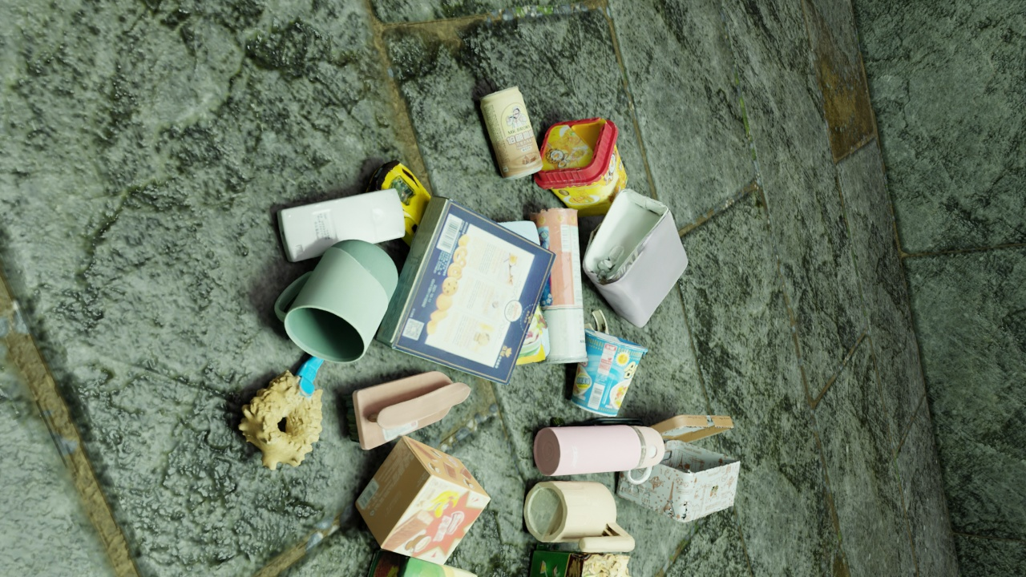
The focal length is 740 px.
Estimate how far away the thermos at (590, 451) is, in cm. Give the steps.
Edge pixels: (532, 452), (665, 447)
Real size across the view ≈ 18.9 cm
Apparent size = √((665 − 532)² + (452 − 447)²) = 133 px
Depth = focal length × real size / apparent size = 740 × 18.9 / 133 = 105.2 cm
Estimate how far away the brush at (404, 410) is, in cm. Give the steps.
Edge pixels: (356, 425), (470, 387)
Real size across the view ≈ 13.4 cm
Apparent size = √((470 − 356)² + (425 − 387)²) = 120 px
Depth = focal length × real size / apparent size = 740 × 13.4 / 120 = 82.6 cm
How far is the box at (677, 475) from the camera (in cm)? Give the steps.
Edge pixels: (620, 474), (738, 474)
Real size across the view ≈ 19.0 cm
Apparent size = 738 − 620 = 118 px
Depth = focal length × real size / apparent size = 740 × 19.0 / 118 = 119.2 cm
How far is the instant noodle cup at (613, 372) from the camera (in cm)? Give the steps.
Edge pixels: (616, 337), (592, 413)
Real size across the view ≈ 11.6 cm
Apparent size = √((616 − 592)² + (413 − 337)²) = 80 px
Depth = focal length × real size / apparent size = 740 × 11.6 / 80 = 107.3 cm
